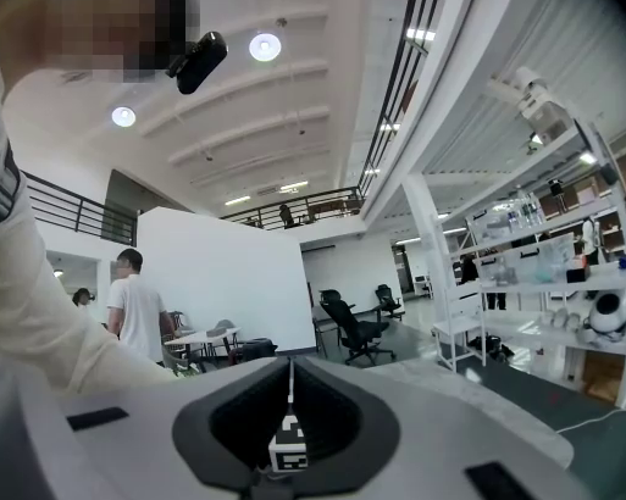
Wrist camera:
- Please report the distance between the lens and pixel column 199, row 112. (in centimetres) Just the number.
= 388
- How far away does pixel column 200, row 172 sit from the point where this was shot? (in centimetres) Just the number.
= 572
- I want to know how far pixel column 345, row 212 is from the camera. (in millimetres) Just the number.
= 5168
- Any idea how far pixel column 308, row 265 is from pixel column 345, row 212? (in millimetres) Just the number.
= 1823
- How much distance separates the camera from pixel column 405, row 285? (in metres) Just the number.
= 5.92
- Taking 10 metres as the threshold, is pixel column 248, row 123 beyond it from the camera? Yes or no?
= No.
